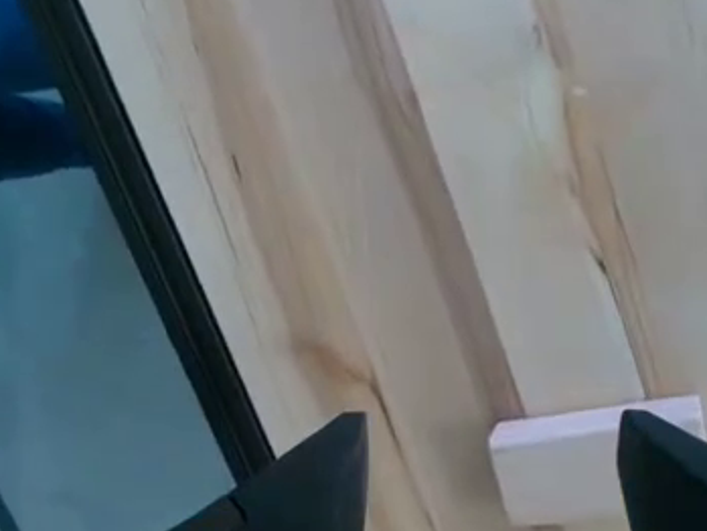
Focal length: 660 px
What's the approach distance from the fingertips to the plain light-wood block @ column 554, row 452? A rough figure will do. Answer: About 0.07 m along the axis.
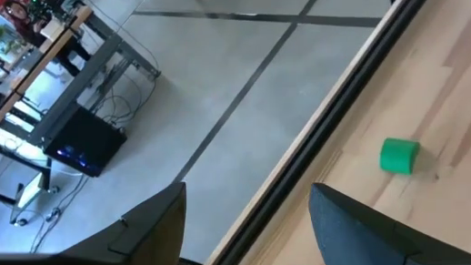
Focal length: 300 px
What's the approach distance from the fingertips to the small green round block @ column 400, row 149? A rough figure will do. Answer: About 0.20 m along the axis.
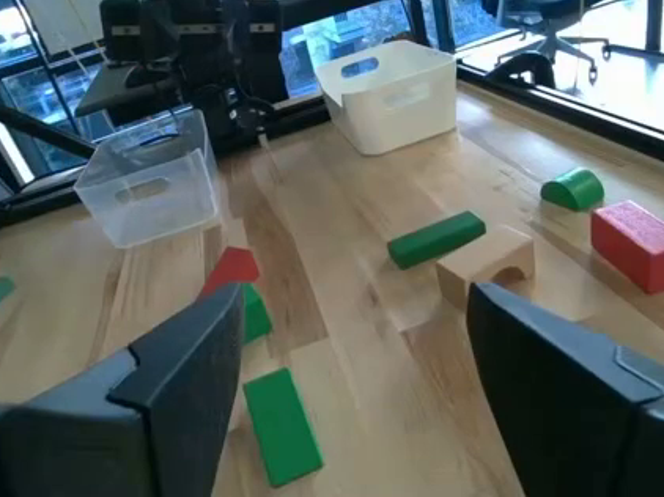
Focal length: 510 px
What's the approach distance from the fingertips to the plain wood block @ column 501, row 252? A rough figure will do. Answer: About 0.21 m along the axis.
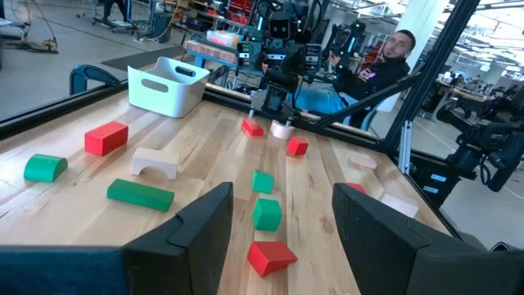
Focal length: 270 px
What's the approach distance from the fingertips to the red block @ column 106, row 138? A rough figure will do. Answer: About 0.28 m along the axis.
